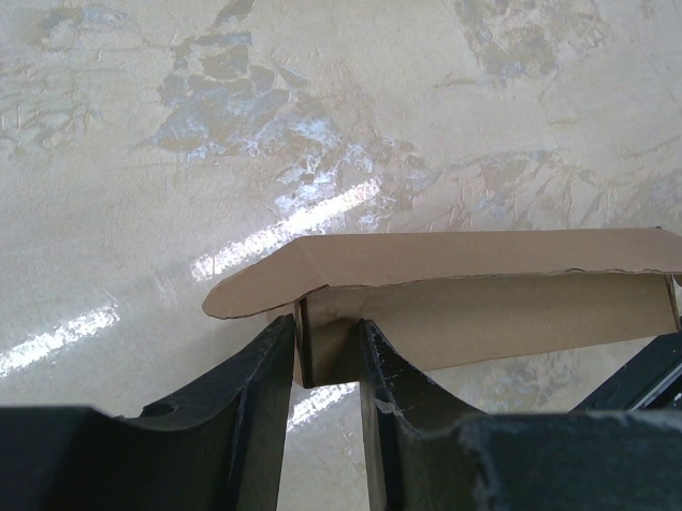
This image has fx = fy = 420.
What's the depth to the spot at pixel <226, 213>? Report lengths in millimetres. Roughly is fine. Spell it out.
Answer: Two hundred thirty-five millimetres
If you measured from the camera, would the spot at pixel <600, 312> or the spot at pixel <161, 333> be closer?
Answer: The spot at pixel <600, 312>
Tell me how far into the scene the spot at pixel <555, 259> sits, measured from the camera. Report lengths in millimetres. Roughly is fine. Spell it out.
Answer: One hundred fifty-five millimetres
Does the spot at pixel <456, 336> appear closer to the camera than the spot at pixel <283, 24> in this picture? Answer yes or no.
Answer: Yes
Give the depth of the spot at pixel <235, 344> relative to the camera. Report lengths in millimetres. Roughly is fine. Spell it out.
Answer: Two hundred twenty-five millimetres
